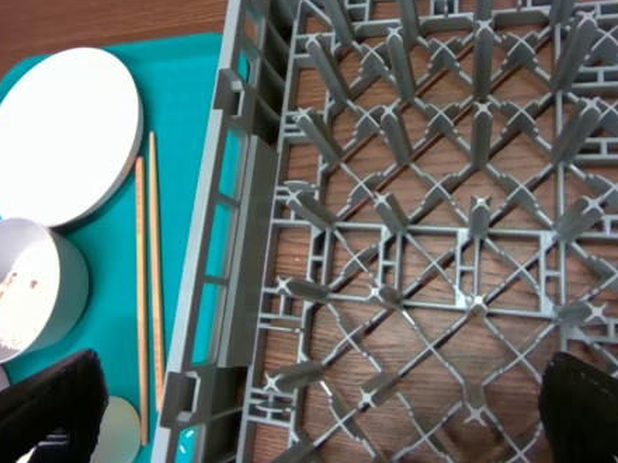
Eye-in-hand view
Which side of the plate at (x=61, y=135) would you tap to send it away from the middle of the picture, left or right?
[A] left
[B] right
B
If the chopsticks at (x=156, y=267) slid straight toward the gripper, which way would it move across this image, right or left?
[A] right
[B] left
A
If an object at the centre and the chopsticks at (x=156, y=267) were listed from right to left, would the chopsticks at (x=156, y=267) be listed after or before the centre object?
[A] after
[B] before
A
